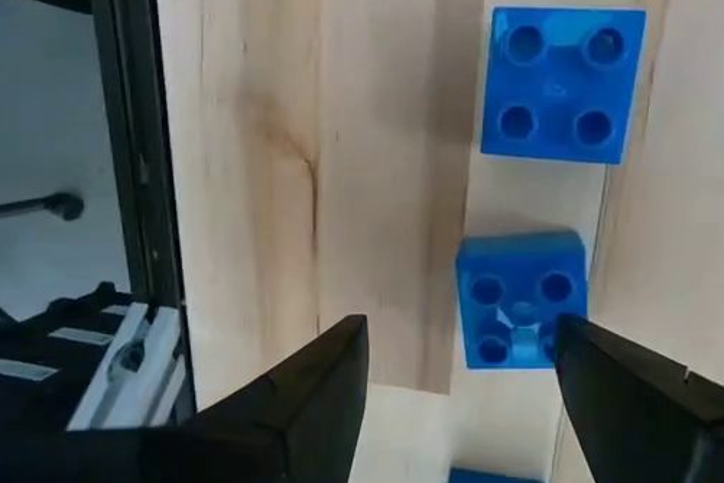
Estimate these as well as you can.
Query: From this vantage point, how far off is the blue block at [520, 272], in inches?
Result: Its depth is about 4.4 inches.
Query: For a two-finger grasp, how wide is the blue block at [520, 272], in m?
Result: About 0.030 meters, judging by the image.
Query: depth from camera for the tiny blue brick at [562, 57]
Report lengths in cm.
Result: Around 9.7 centimeters.
